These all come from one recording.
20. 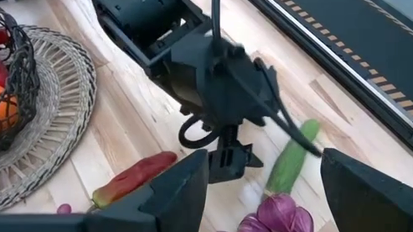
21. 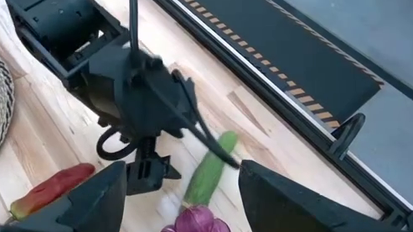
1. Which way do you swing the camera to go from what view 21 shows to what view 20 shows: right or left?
Left
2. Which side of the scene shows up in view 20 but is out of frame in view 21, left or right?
Left
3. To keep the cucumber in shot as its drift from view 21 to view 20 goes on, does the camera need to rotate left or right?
Right
